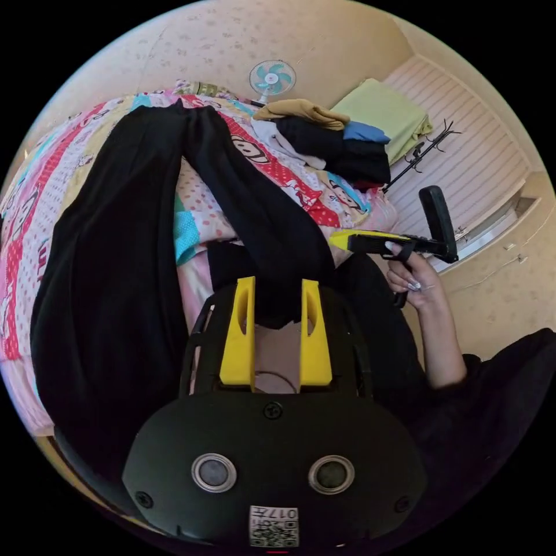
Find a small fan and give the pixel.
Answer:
[272, 78]

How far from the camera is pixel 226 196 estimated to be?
0.217 meters

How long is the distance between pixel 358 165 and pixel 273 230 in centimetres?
55.8

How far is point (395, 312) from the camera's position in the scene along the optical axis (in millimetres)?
288

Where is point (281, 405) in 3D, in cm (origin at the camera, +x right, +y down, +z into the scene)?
(0.0, 4.1, 4.8)

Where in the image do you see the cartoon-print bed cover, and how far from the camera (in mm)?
(200,203), 212 mm

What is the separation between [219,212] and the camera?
8.28 inches

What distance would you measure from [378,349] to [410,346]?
8.4cm

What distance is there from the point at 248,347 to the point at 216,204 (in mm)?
229

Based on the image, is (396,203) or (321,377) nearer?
(321,377)

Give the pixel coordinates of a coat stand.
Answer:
(422, 153)

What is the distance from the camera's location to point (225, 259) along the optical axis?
0.611 feet

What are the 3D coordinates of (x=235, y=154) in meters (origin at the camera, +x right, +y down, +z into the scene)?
(-0.107, -0.307, 0.307)

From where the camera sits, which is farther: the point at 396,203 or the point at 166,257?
the point at 396,203

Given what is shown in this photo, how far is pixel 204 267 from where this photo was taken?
17.7 centimetres

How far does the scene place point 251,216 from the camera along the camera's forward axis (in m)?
0.223

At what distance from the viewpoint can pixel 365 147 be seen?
443mm

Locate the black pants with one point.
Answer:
(105,261)

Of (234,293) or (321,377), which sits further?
(234,293)

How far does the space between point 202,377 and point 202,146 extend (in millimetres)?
408

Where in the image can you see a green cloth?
(383, 113)

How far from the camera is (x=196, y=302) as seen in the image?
16.3 centimetres
